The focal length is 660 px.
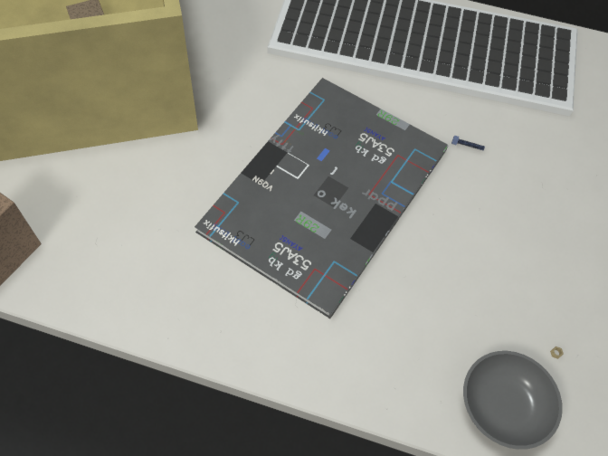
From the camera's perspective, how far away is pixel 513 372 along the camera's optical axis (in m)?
0.613

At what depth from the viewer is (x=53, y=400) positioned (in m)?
1.372

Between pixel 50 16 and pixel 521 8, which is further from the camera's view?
pixel 521 8

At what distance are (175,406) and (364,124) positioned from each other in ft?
2.897

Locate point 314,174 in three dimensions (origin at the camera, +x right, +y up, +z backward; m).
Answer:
(0.011, 0.057, -0.698)

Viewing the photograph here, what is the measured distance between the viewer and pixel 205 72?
2.532 ft

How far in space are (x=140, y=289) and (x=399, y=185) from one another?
0.942 ft

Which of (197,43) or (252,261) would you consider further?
(197,43)

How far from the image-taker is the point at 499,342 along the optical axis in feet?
2.081

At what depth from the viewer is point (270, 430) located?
1371mm

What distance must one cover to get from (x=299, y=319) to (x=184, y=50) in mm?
280

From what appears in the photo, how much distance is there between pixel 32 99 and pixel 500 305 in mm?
500

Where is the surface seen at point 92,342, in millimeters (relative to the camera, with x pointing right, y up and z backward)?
(-200, -109, -614)

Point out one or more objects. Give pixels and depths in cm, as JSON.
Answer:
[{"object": "book", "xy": [322, 194], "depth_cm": 68.6}, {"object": "bowl", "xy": [512, 400], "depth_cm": 60.4}]

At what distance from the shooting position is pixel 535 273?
671mm

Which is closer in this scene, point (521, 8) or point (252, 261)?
point (252, 261)

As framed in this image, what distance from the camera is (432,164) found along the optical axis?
712 millimetres

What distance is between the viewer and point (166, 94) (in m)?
0.668
